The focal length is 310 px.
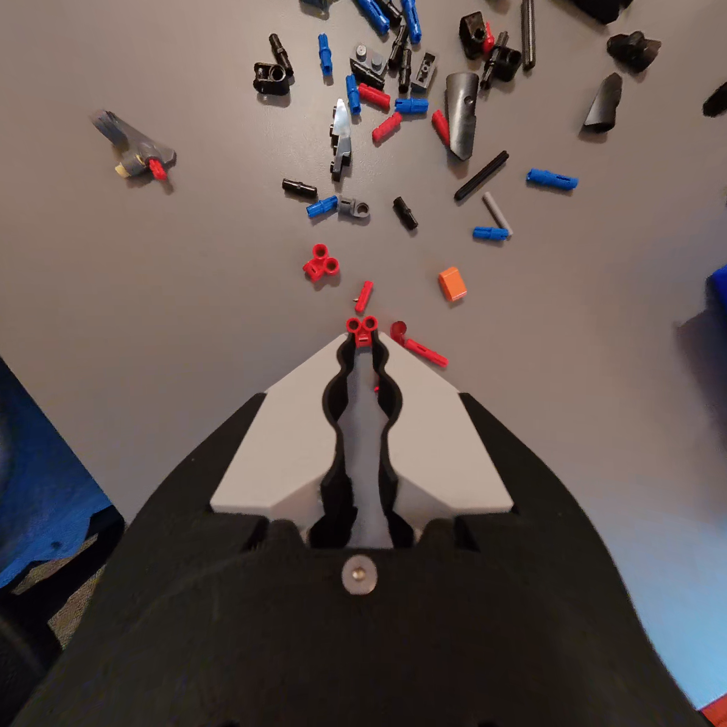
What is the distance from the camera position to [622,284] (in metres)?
0.16

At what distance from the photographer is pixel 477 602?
0.152 feet

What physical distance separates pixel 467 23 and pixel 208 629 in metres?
0.23

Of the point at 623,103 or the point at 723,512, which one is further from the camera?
the point at 723,512

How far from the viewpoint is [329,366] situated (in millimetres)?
106

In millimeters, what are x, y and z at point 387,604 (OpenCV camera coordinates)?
(4, 36, 46)

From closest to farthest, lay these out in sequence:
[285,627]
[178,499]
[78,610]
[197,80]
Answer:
[285,627]
[178,499]
[197,80]
[78,610]

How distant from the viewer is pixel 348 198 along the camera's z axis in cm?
15.0

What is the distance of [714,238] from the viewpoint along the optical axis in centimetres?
15.8

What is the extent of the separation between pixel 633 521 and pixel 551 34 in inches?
10.05

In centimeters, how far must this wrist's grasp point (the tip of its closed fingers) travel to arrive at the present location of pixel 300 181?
8.0

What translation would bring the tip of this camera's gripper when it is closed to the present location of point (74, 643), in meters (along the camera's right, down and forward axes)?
(-0.043, 0.056, -0.107)

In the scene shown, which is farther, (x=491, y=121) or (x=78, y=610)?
(x=78, y=610)

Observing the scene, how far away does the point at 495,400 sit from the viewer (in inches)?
6.38

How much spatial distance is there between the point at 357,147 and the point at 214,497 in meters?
0.16

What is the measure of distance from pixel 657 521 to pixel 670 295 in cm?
12.5

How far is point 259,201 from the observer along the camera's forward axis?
0.15 metres

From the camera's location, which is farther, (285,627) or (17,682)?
(17,682)

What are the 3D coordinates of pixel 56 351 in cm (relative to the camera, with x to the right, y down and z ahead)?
(-15.1, -0.6, 15.0)

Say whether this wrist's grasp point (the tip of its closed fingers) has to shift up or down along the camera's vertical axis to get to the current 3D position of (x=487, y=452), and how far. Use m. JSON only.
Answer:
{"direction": "down", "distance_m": 0.037}

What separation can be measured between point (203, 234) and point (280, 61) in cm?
8.6

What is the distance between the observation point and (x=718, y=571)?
0.17 meters

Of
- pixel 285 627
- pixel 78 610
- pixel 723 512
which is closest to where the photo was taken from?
pixel 285 627

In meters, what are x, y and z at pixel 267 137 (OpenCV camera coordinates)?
(-0.046, -0.108, 0.146)

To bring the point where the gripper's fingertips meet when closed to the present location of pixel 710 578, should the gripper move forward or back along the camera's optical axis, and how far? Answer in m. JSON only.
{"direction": "forward", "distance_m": 0.023}

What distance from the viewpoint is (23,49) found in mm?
138
